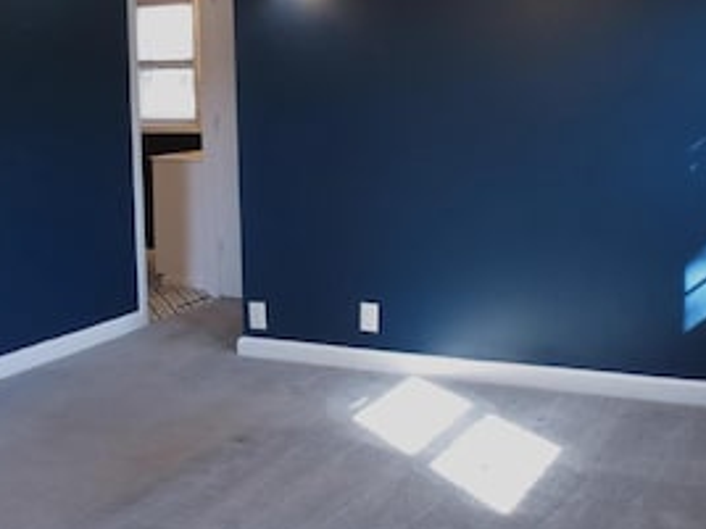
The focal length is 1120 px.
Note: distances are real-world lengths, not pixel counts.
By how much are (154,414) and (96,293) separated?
1.31 metres

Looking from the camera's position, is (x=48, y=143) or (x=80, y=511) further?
(x=48, y=143)

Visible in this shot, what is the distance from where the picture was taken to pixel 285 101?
5.22 metres

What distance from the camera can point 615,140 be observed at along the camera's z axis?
15.1 ft

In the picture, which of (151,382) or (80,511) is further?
(151,382)

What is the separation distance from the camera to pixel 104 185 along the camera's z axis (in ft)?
18.6

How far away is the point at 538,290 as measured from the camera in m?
4.83

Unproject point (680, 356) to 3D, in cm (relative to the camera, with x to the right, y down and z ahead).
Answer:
(134, 37, 464)

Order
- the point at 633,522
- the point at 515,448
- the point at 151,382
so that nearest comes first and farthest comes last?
the point at 633,522
the point at 515,448
the point at 151,382

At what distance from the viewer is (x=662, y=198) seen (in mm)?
4559

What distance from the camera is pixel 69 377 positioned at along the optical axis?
16.7ft

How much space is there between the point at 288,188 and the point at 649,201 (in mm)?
1675

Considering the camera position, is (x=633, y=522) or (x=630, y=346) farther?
(x=630, y=346)

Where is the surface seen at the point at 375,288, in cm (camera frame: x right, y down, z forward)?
(10, 11, 517)

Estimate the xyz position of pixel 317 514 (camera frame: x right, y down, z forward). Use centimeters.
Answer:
(-11, 78, 353)

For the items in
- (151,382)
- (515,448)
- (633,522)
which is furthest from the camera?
(151,382)

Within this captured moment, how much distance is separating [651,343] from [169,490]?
2.12m

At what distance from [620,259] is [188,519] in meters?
2.16

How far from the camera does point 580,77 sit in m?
4.61

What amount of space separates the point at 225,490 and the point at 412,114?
78.4 inches

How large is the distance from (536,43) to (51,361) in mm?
2707

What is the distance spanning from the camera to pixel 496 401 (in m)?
4.68

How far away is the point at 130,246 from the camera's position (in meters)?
5.87
